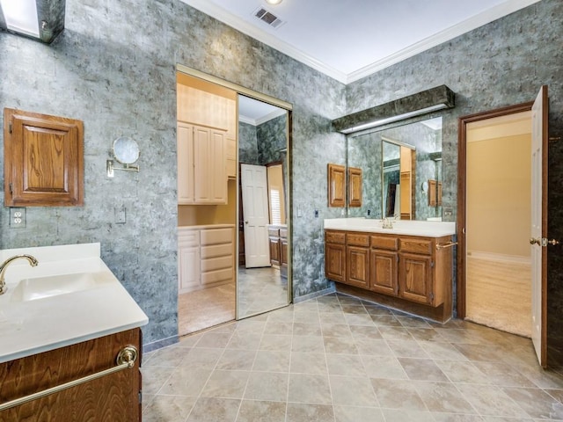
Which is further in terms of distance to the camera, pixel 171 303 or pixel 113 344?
pixel 171 303

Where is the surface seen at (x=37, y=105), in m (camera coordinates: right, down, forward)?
(-1.67, -0.72, 1.85)

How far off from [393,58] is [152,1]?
2.84 meters

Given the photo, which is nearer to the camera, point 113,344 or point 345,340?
point 113,344

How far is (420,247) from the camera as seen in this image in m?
2.86

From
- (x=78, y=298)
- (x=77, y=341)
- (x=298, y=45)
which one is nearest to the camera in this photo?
(x=77, y=341)

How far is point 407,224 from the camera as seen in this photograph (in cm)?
353

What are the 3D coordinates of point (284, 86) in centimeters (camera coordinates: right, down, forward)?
(4, -154, 334)

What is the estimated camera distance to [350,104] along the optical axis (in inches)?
163

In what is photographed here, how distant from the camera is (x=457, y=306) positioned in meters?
2.97

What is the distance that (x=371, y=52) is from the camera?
347cm

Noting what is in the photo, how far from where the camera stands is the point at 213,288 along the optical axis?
4156 millimetres

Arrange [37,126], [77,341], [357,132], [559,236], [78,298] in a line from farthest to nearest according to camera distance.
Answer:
[357,132], [559,236], [37,126], [78,298], [77,341]

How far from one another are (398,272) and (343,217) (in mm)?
1262

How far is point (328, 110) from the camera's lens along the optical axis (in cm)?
393

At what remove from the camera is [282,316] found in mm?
3090

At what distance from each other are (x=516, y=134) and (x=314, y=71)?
460 cm

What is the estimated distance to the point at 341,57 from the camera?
3.59 m

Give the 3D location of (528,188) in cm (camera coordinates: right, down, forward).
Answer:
(477, -43, 525)

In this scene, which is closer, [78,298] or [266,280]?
[78,298]

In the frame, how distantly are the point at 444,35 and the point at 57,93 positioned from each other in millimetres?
3784

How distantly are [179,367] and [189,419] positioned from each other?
0.57 m

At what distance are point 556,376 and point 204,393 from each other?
2.50 metres
